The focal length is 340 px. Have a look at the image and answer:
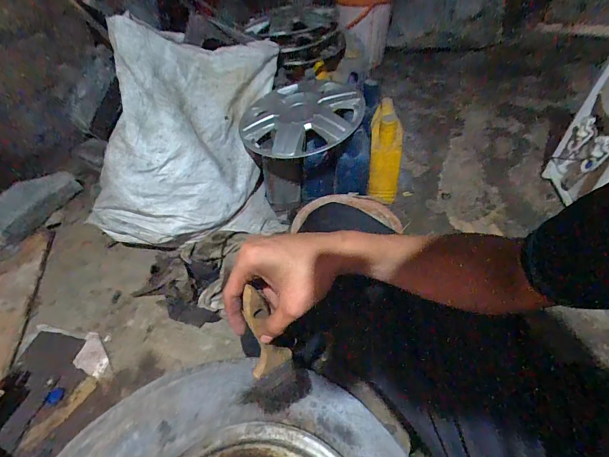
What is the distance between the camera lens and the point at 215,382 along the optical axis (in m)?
0.471

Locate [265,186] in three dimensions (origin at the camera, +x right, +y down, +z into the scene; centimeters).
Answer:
(-11.9, -12.8, 103.4)

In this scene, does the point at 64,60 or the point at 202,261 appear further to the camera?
the point at 64,60

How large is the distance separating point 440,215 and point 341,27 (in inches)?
27.78

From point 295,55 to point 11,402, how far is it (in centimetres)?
119.8

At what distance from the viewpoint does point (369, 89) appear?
1016mm

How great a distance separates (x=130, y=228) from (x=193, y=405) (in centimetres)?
62.3

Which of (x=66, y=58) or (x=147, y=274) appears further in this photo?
(x=66, y=58)

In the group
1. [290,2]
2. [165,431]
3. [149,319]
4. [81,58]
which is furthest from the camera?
[81,58]

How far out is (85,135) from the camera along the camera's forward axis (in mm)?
1212

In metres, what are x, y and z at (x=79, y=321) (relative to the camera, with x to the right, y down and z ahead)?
(-0.575, 0.238, 0.860)

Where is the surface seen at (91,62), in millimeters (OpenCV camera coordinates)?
(-666, -518, 1051)

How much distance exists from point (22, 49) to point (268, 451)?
1.298 meters

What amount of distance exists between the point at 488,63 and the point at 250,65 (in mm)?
758

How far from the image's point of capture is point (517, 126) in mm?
1218

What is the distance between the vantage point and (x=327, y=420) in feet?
1.660

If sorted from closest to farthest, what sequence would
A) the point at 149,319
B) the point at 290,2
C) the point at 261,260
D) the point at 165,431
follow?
the point at 261,260, the point at 165,431, the point at 149,319, the point at 290,2

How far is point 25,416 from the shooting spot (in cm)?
69.7

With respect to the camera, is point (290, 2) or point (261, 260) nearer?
point (261, 260)

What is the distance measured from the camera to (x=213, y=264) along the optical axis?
90.4 centimetres

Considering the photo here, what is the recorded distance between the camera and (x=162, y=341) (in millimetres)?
794

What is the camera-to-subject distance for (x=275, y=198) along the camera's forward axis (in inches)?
42.52

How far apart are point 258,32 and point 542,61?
1021 mm
